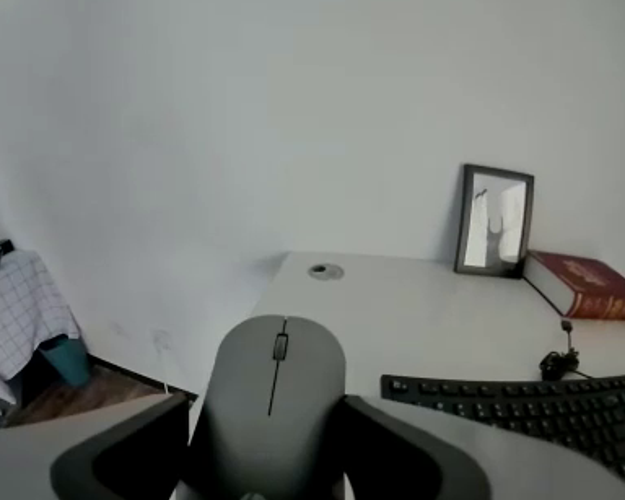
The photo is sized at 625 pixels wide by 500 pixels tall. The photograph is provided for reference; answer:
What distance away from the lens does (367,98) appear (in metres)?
0.416

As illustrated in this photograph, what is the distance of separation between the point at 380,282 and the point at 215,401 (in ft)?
1.224

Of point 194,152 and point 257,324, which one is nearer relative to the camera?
point 257,324

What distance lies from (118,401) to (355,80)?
4.792 feet

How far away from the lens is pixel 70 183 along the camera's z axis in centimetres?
56.8

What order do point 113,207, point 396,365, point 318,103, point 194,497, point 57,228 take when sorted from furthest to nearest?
point 57,228
point 113,207
point 318,103
point 396,365
point 194,497

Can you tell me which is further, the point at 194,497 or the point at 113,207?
the point at 113,207

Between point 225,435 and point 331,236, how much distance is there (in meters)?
0.470

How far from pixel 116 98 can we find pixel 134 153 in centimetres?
15.7

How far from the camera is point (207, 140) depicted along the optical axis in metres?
0.479

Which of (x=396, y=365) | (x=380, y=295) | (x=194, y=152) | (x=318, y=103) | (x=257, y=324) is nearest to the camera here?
(x=257, y=324)

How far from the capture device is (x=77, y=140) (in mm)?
508

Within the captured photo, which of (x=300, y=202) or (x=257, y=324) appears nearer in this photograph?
(x=257, y=324)

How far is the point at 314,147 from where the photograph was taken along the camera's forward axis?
0.461 meters

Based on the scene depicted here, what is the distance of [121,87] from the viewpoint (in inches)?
17.37

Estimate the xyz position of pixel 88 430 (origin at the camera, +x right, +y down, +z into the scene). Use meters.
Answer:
(-0.056, 0.046, 0.036)

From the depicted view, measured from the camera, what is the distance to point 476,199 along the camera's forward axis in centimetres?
43.2

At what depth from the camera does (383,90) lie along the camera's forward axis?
406 mm

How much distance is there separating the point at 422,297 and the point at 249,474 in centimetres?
37.4

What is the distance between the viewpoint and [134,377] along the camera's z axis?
91.1 centimetres

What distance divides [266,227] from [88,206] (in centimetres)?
61.5

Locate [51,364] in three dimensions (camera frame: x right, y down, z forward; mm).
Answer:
(-1292, 547, 720)

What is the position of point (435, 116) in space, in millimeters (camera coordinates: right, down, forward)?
(224, -239, 409)
